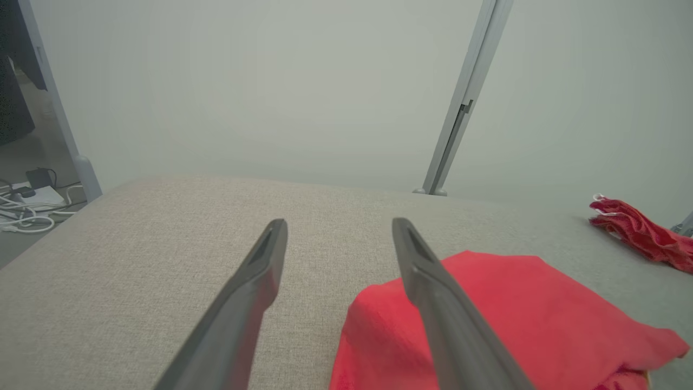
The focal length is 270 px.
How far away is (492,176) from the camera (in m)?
0.783

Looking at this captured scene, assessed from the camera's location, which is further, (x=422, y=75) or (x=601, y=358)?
(x=422, y=75)

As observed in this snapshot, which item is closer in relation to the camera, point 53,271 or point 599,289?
point 53,271

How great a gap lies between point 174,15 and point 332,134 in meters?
0.407

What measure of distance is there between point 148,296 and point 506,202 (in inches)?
35.88

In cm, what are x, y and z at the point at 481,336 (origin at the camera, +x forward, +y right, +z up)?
(5.9, 3.0, -2.9)

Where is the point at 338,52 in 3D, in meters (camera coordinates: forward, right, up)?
(0.579, -0.020, 0.342)

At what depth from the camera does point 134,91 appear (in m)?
0.588

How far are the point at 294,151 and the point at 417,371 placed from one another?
0.626m

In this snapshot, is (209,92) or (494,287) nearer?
(494,287)

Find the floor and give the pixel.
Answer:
[23,247]

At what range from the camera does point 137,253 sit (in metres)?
0.268

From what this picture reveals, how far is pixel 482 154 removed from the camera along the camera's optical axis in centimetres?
74.5

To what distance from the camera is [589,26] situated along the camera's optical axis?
585 millimetres

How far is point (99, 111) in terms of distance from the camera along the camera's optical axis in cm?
60.4

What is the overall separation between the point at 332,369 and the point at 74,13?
0.815 meters

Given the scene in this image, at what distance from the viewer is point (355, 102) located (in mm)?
638

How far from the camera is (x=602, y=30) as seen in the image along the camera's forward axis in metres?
0.588
